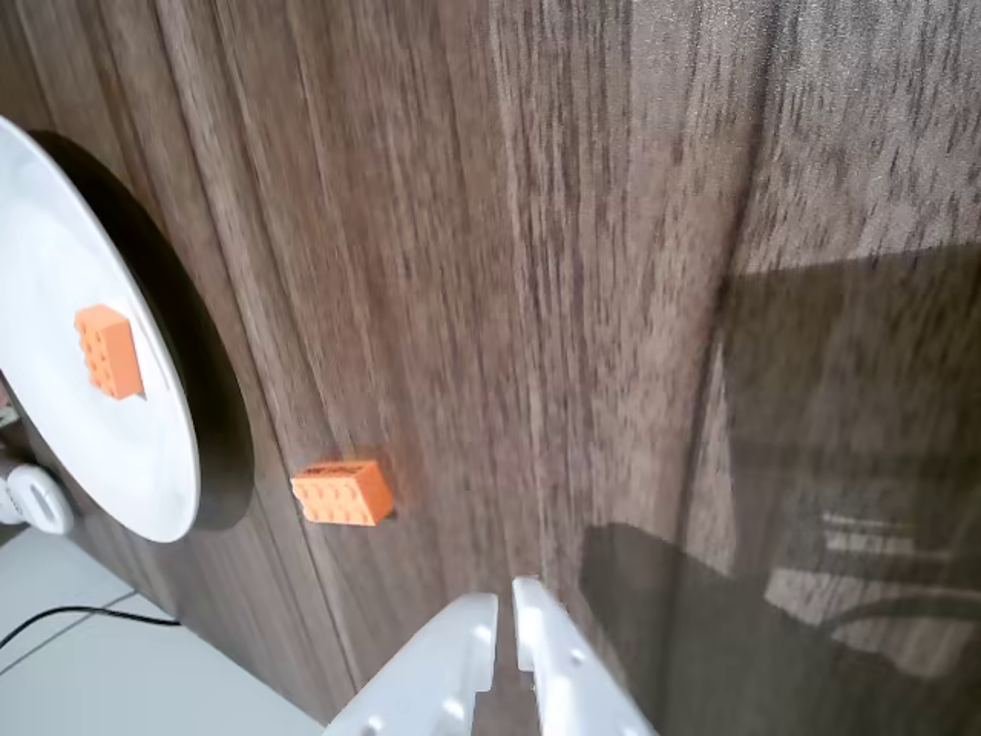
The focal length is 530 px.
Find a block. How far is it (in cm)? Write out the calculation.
Position in the image: (103, 328)
Endpoints: (97, 306), (121, 398)
Size in the image = √((121 - 97)² + (398 - 306)²) = 95 px
Actual size ≈ 3.7 cm
Distance = focal length · actual size / size in the image = 530 · 3.7 / 95 = 20.6 cm
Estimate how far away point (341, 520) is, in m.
0.17
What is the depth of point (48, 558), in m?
0.45
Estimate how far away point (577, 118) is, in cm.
9.5
